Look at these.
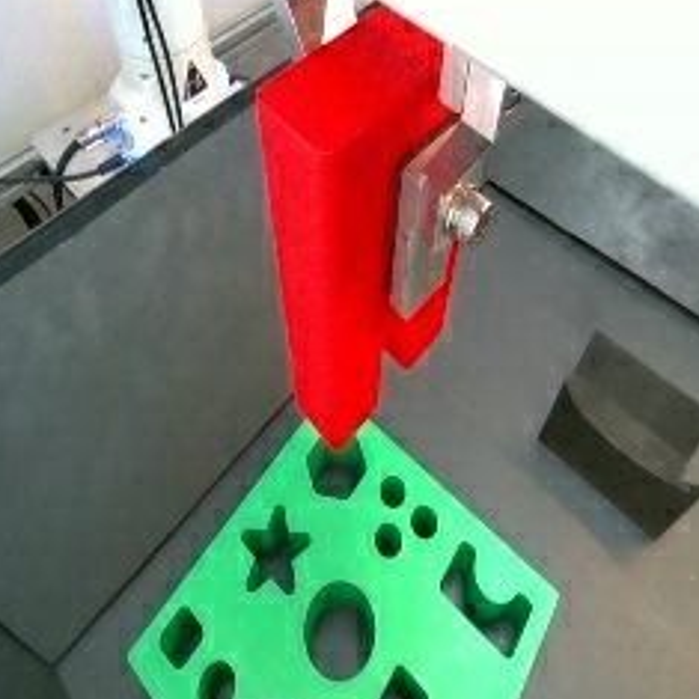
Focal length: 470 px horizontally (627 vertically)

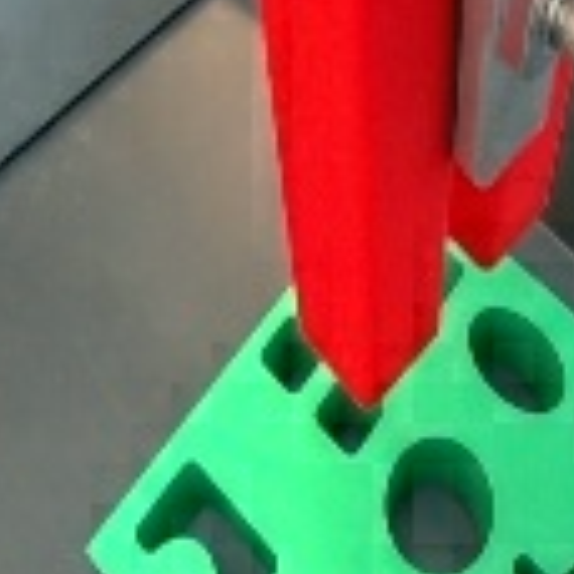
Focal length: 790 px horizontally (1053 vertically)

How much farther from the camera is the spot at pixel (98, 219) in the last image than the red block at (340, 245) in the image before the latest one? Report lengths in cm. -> 40.0
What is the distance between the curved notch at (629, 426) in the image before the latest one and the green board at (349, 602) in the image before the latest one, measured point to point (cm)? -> 30.8
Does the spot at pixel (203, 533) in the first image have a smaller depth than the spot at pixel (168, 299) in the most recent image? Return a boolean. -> true
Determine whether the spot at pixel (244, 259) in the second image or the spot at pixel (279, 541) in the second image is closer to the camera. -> spot at pixel (279, 541) in the second image
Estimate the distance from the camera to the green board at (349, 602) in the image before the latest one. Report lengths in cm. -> 38.6
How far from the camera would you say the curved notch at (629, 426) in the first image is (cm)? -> 46.6
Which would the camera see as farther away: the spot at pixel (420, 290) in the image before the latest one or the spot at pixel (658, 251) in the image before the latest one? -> spot at pixel (658, 251) in the image before the latest one
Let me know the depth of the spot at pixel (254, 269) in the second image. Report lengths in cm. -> 49.5
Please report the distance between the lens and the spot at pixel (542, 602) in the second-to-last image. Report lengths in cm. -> 34.8
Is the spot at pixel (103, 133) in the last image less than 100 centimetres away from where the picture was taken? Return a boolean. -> true
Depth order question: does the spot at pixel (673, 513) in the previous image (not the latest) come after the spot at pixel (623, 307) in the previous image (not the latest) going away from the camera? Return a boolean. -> false
